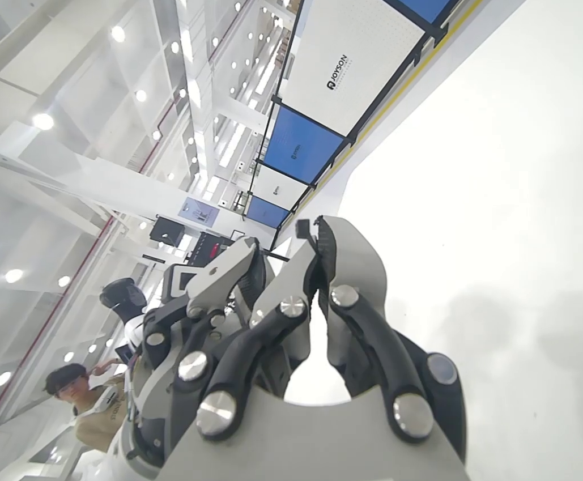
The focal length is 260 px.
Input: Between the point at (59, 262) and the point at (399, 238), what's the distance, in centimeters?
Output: 558 cm
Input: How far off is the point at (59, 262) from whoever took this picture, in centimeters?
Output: 459 cm
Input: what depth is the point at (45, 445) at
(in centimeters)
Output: 454 cm
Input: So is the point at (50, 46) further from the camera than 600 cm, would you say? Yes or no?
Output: No
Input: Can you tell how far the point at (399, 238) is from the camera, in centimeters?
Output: 34 cm
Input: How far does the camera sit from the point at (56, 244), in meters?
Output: 4.41 m
